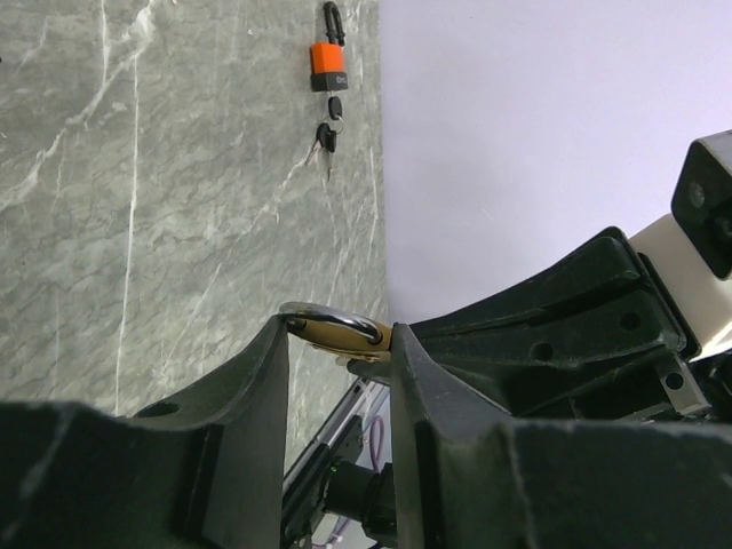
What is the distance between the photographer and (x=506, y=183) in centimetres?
61.4

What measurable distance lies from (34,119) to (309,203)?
268 millimetres

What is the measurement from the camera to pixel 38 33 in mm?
217

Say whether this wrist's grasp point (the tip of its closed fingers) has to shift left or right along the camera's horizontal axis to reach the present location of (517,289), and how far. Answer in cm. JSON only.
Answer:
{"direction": "right", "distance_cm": 7.2}

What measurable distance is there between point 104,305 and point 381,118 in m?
0.45

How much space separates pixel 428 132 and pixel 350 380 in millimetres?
364

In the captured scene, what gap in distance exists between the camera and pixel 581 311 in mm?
182

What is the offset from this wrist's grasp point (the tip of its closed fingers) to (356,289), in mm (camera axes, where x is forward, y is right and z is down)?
(454, -5, -1)

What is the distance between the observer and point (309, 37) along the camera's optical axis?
0.43m

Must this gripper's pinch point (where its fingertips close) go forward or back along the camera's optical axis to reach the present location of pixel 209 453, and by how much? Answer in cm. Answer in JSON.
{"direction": "back", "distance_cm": 8.6}

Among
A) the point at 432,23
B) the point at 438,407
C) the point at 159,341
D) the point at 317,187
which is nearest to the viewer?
the point at 438,407

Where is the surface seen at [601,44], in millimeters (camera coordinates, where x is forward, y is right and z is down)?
(510, 272, -269)

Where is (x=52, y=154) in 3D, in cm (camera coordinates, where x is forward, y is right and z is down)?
(23.0, -16.2, -6.4)

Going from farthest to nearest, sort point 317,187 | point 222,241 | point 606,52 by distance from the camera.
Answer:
point 606,52
point 317,187
point 222,241

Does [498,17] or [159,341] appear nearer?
[159,341]

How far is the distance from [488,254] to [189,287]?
1.516 feet

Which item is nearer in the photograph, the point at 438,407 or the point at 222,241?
the point at 438,407

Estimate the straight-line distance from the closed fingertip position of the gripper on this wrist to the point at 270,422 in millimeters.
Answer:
50

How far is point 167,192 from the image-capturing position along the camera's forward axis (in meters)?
0.30

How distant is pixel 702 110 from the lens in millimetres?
496

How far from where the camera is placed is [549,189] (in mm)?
594

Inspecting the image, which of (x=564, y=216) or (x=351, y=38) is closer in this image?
(x=351, y=38)

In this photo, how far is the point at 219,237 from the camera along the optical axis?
0.35 m

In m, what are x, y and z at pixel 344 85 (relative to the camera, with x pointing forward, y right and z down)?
(0.458, -0.020, -0.197)

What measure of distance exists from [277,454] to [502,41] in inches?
22.88

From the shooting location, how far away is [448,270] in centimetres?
70.2

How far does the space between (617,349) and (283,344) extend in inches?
4.77
